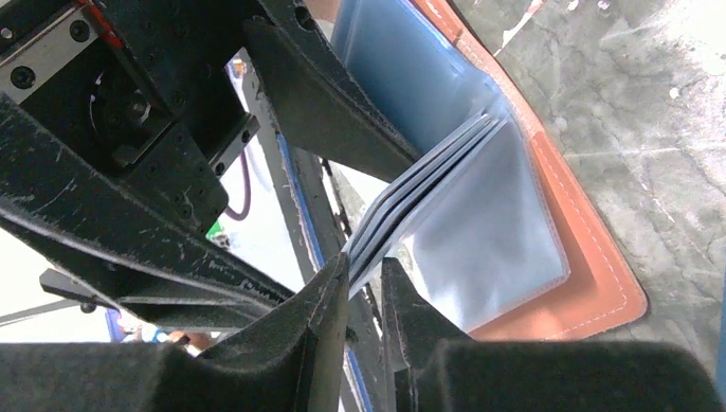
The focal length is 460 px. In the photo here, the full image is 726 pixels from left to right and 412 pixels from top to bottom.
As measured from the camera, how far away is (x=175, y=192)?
0.562ft

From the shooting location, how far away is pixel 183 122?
16.6 centimetres

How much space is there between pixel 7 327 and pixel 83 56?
2.911 m

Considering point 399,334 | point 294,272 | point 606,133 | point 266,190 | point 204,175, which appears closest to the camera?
point 399,334

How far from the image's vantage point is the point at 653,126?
0.348 ft

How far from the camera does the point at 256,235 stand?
55.0 cm

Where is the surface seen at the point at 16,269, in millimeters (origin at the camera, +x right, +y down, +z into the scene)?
(-1811, 332, 2453)

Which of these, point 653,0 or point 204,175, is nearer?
point 653,0

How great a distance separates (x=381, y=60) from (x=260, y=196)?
0.321m

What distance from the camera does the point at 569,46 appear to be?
0.402 feet

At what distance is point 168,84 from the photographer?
154mm

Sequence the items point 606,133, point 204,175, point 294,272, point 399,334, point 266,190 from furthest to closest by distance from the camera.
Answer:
point 266,190, point 294,272, point 204,175, point 606,133, point 399,334

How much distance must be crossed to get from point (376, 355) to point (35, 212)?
223mm

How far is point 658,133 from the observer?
10.5cm

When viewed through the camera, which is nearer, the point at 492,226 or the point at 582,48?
the point at 582,48

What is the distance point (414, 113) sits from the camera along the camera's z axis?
182mm

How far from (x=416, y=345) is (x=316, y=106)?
0.398ft

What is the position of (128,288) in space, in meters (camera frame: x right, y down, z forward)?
(-0.076, 0.027, 0.152)

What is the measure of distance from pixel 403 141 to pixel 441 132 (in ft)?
0.049

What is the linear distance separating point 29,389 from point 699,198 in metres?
0.121

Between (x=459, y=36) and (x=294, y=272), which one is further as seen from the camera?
(x=294, y=272)

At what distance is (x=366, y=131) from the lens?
173mm

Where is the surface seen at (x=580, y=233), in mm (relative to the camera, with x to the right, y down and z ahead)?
(63, 8, 131)
